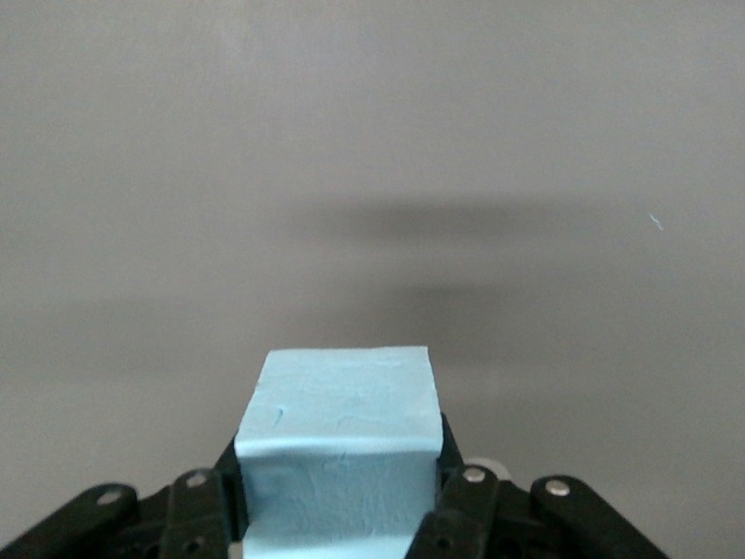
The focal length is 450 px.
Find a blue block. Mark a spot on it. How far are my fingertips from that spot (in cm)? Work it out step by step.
Where the fingertips would meet: pixel (347, 455), depth: about 16.4 cm
Blue block: pixel (340, 436), depth: about 12.6 cm
Forward = object depth - fingertip depth = 12.6 - 16.4 = -3.8 cm
Right of the fingertips: about 0.0 cm
Down from the fingertips: about -2.0 cm
Total distance = sqrt(forward^2 + right^2 + down^2) = sqrt((-3.8)^2 + 0.0^2 + (-2.0)^2) = 4.3 cm
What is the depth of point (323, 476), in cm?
12.7
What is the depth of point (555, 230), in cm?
38.0
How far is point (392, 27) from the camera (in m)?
0.317
